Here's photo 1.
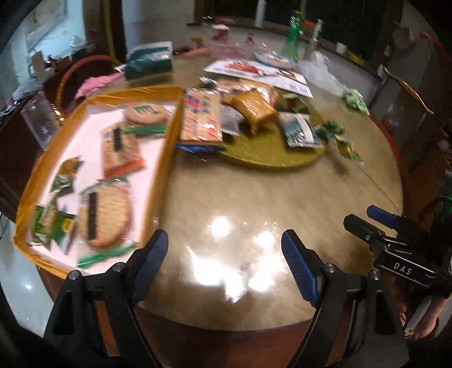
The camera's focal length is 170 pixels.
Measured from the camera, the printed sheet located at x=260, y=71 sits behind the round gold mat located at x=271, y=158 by 8in.
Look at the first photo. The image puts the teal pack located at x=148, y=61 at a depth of 14in.
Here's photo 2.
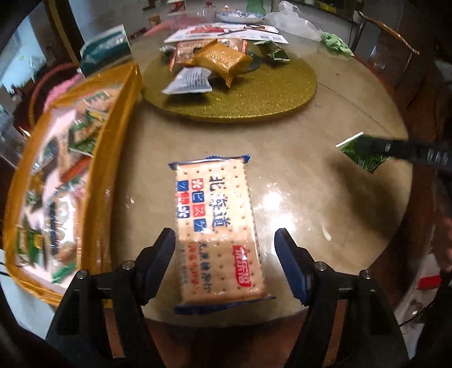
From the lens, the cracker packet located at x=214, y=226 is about 4in away.
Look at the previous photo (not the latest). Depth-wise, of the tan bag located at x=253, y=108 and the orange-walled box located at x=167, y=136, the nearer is the orange-walled box.
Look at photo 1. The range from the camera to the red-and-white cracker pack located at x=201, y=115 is 9in.
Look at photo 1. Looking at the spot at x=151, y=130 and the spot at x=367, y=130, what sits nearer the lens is the spot at x=151, y=130.
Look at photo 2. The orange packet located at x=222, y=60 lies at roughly 7in from the camera.
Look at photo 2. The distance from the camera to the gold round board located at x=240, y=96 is 8in.
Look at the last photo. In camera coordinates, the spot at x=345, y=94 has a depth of 10in.
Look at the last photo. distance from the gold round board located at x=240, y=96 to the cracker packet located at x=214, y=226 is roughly 7in
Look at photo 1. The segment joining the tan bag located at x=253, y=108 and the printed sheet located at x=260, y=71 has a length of 12in.
